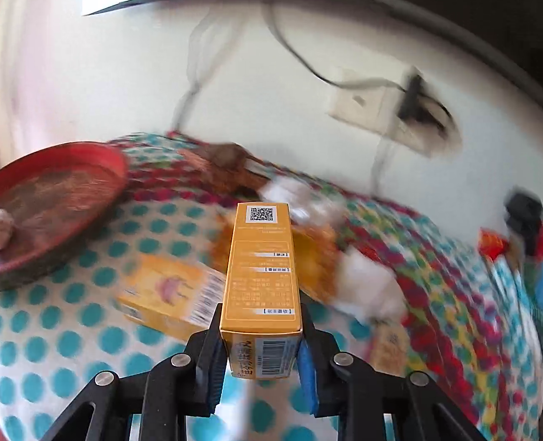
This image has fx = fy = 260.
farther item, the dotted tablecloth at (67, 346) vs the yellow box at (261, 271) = dotted tablecloth
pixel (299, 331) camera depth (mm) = 84
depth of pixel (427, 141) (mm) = 349
